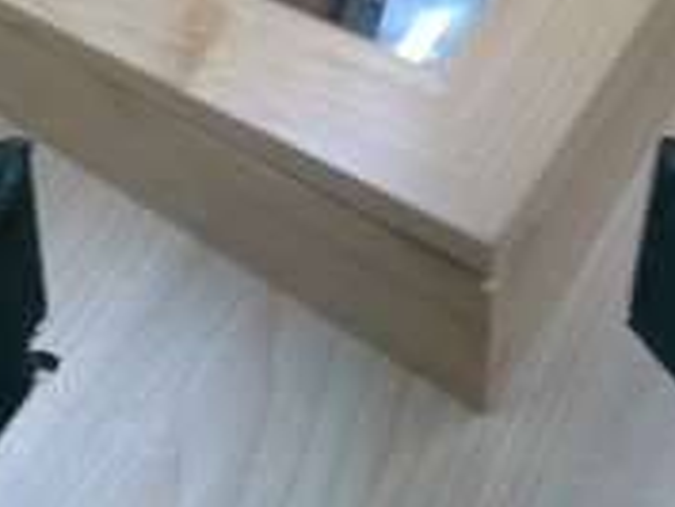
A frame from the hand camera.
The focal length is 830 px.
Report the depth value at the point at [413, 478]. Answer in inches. 7.7 inches
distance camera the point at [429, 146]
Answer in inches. 5.2 inches
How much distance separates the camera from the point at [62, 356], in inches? 8.7 inches
